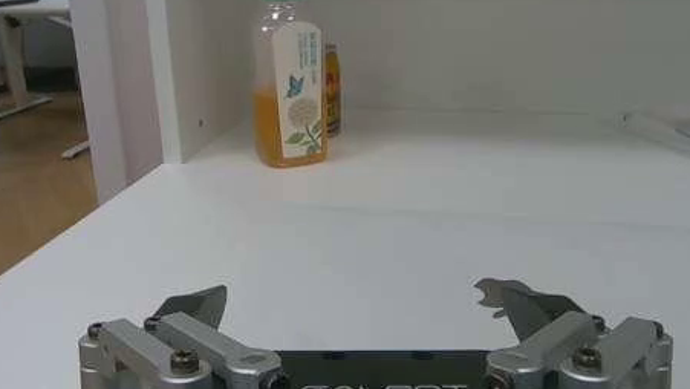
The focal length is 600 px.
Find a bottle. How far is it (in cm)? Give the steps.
Pixel: (289, 51)
Opposite edges: (254, 46), (323, 46)
Span in the image = 323 - 254 = 69 px
Real span ≈ 5.9 cm
Distance from the camera = focal length × real span / span in the image = 600 × 5.9 / 69 = 51.3 cm
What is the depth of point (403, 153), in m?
0.577
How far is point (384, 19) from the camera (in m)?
0.710
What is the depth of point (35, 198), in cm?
250.5
